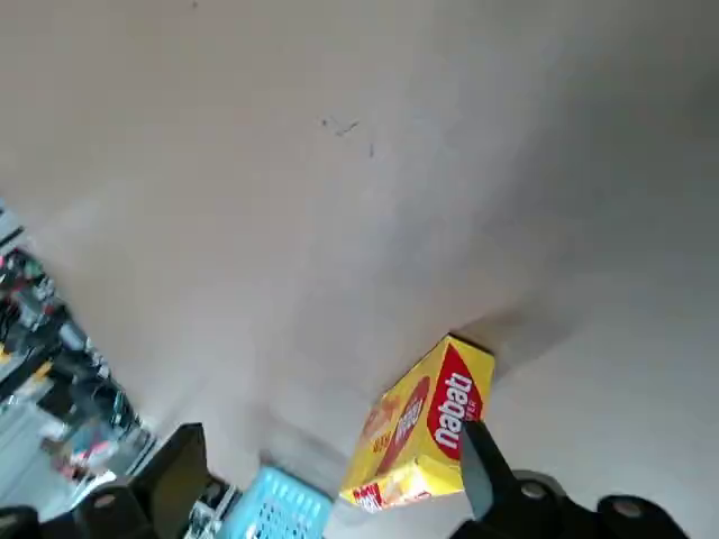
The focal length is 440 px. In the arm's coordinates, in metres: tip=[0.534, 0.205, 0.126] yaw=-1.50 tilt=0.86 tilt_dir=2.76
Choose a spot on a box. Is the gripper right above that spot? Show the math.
Box: pixel (406, 460)
Where the gripper would land: (451, 213)
Gap right in the image ~ 0.020 m, after correcting for the viewing angle (in raw pixels, the point is left of the landing spot)
Gap up in the image ~ -0.123 m
Image right, in the arm's axes = (cos(yaw), sin(yaw)) = (cos(-1.50), sin(-1.50)) = (0.071, -0.997)
Image up, in the arm's axes = (-sin(yaw), cos(yaw)) = (0.997, 0.071)
Move = gap right * image right + gap up * image up = 0.020 * (0.071, -0.997) + (-0.123) * (0.997, 0.071) = (-0.121, -0.029) m
Target = tip + move = (0.534, 0.205) + (-0.121, -0.029) = (0.413, 0.176) m
Length of the move = sqrt((-0.121)**2 + (-0.029)**2) = 0.124 m
Lined up (within 0.02 m)? 0.124 >= 0.02, so no
